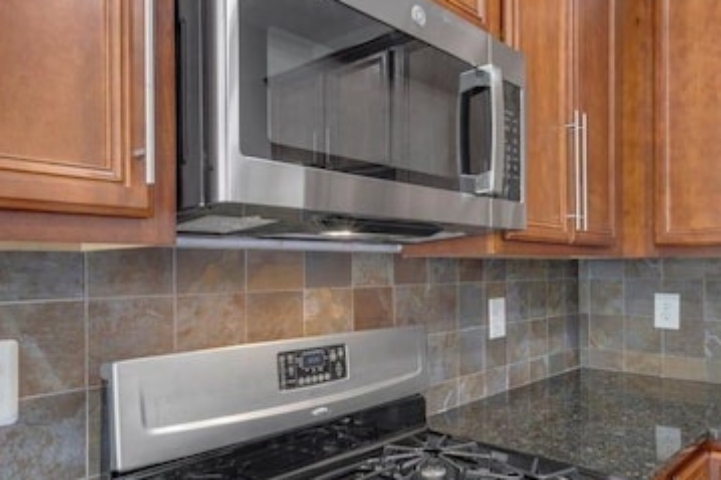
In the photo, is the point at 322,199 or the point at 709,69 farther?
the point at 709,69

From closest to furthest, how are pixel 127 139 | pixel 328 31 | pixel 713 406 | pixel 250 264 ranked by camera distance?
pixel 127 139
pixel 328 31
pixel 250 264
pixel 713 406

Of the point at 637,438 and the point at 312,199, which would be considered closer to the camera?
the point at 312,199

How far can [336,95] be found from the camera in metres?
0.91

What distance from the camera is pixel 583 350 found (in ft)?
7.24

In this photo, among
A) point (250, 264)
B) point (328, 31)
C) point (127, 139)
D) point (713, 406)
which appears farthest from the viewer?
point (713, 406)

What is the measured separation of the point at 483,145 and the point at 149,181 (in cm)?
64

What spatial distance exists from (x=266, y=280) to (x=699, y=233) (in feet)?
4.12

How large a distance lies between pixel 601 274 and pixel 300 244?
4.55 ft

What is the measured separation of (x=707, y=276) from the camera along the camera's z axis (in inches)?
74.5

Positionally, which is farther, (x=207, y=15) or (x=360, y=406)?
(x=360, y=406)

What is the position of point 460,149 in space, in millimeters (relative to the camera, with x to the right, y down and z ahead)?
(198, -173, 1127)

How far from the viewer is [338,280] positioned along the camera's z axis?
4.54ft

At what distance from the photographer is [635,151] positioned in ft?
5.78

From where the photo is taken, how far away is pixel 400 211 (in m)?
0.98

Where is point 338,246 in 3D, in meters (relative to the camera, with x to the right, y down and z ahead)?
(-0.05, 0.02, 1.35)

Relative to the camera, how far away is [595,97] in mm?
1655

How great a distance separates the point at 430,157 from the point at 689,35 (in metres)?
1.13

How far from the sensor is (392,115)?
39.1 inches

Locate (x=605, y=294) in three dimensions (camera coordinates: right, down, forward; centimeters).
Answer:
(94, 21, 216)

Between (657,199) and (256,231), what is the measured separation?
126 cm

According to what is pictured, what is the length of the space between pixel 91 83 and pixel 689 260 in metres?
1.91

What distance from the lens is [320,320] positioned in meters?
1.34
